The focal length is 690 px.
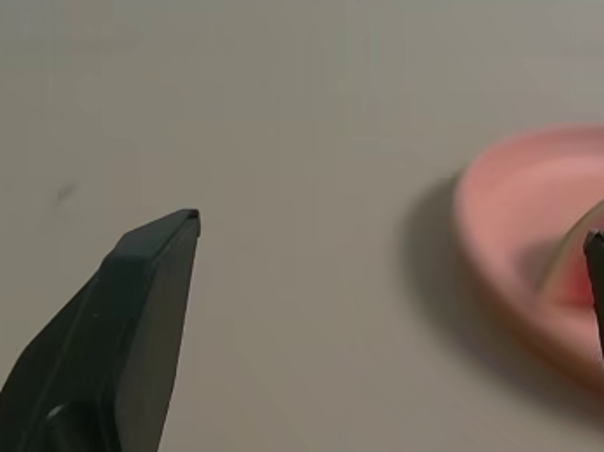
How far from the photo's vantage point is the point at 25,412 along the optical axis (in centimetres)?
7.6

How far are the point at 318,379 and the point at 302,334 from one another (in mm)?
22

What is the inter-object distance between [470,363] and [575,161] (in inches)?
5.51

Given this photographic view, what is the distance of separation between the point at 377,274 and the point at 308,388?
61mm

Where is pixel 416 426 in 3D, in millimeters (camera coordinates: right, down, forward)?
(36, 62, 214)

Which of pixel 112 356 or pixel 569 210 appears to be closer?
pixel 112 356

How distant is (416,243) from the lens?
285mm

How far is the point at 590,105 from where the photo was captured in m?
0.373

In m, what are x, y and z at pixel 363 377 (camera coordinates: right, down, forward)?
(0.021, 0.051, 0.231)

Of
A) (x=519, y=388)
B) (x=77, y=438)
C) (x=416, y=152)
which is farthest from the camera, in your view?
(x=416, y=152)

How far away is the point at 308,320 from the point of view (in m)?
0.253

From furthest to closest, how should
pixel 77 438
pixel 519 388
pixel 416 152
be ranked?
pixel 416 152 → pixel 519 388 → pixel 77 438

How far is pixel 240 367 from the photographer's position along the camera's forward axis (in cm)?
23.7

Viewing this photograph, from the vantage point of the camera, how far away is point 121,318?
8.9cm

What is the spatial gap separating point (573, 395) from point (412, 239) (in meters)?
0.092

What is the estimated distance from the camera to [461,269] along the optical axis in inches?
10.66

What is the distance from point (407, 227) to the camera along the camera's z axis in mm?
293

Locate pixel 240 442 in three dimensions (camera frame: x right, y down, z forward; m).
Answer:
(-0.019, 0.066, 0.213)

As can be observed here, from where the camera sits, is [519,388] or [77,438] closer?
[77,438]

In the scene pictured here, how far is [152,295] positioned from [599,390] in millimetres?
173

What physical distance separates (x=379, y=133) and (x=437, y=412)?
176 mm

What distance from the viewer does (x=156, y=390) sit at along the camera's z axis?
0.320 ft

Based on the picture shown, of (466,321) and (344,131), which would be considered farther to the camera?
(344,131)
